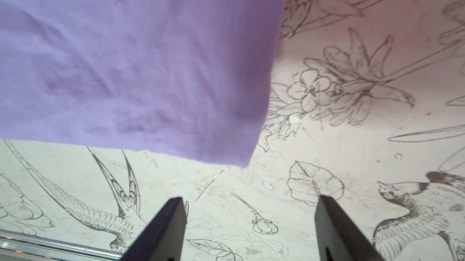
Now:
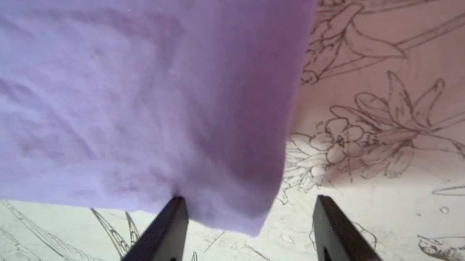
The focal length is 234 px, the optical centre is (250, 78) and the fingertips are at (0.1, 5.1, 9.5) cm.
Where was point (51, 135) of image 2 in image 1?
[74, 75]
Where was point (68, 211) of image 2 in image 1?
[74, 161]
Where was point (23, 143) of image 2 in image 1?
[50, 82]
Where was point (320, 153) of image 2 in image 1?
[296, 101]
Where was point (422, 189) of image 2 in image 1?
[380, 136]
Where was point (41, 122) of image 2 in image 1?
[67, 63]
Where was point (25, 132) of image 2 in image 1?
[51, 72]
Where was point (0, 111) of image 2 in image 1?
[32, 51]
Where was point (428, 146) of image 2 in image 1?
[383, 96]
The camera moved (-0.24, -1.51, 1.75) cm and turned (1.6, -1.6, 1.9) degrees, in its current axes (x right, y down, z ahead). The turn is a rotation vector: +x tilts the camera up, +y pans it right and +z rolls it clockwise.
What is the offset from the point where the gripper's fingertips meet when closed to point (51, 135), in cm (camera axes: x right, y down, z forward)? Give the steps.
Match in image 1: (74, 75)
Lens distortion: small
Corrected for the turn = (74, 75) rotated by (-1.6, 1.6, -1.9) degrees = (84, 87)
Parallax in y = 87 - 135 = -48 px
Pixels from centre = 87 - 78 = 9 px
Depth = (focal length * move down - pixels from centre * move ahead) / parallax = (234 * (-1.51) - 9 * 1.75) / (-48) = (-353.34 - 15.75) / (-48) = -369.09 / (-48) = 7.7 cm
Right of the camera = (x - centre x) * depth / focal length = (51 - 250) * 7.7 / 234 = -6.5 cm
Down from the camera = (y - centre y) * depth / focal length = (135 - 78) * 7.7 / 234 = 1.9 cm
From the fingertips = (right, down, depth) - fingertips = (-6.5, 1.9, 7.7) - (0.1, 5.1, 9.5) = (-6.6, -3.2, -1.8) cm
Between the fingers? no
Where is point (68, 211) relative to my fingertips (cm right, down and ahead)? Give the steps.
Match in image 1: (74, 161)
Lens distortion: small
Corrected for the turn = (74, 161) rotated by (-1.6, 1.6, -1.9) degrees = (85, 172)
Parallax in y = 172 - 211 = -39 px
Pixels from centre = 172 - 78 = 94 px
Depth = (focal length * move down - pixels from centre * move ahead) / parallax = (234 * (-1.51) - 94 * 1.75) / (-39) = (-353.34 - 164.5) / (-39) = -517.84 / (-39) = 13.3 cm
Right of the camera ~ -10.3 cm
Down from the camera ~ 7.1 cm
From the fingertips = (right, down, depth) - fingertips = (-10.3, 7.1, 13.3) - (0.1, 5.1, 9.5) = (-10.4, 2.0, 3.8) cm
Between the fingers? no
